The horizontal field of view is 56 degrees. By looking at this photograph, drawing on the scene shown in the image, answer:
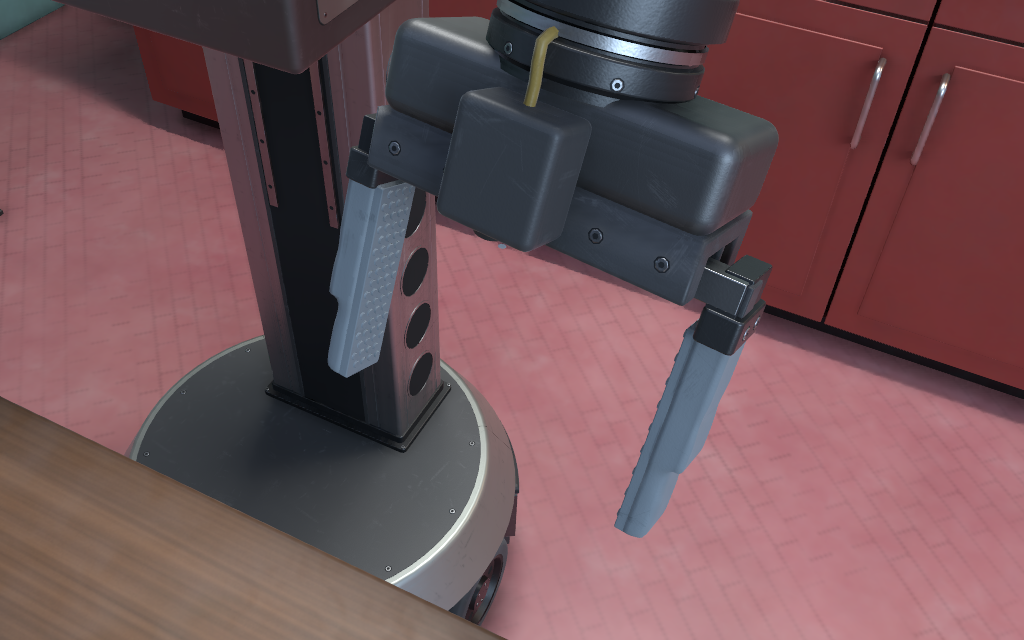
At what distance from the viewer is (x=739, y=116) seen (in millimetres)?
272

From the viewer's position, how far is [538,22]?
0.251 metres

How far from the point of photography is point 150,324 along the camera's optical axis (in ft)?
5.909

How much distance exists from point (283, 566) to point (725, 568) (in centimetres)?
99.9

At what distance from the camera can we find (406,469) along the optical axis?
126.9 centimetres

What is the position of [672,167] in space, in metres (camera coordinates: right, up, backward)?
(0.042, 0.040, -0.251)

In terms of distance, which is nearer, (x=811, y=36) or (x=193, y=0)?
(x=193, y=0)

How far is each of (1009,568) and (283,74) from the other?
4.246 ft

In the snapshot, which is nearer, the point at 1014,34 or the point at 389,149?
the point at 389,149

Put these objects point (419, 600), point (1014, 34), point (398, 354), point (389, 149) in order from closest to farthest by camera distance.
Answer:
point (389, 149)
point (419, 600)
point (398, 354)
point (1014, 34)

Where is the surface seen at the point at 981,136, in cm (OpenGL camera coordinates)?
(68.6, 26.8, -139.4)

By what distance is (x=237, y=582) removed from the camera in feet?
1.989

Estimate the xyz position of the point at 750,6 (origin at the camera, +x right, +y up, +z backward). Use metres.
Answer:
(0.357, 0.470, -1.430)

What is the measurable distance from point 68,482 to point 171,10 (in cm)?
34.2

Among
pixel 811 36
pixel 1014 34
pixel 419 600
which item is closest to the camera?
pixel 419 600

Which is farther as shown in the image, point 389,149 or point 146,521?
point 146,521

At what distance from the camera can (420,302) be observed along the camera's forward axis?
1191mm

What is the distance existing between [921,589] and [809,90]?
2.559ft

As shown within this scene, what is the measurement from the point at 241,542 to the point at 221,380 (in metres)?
0.783

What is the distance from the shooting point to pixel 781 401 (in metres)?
1.712

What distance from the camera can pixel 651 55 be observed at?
25.0 centimetres

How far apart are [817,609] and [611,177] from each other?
1322 mm

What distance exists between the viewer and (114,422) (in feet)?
5.352
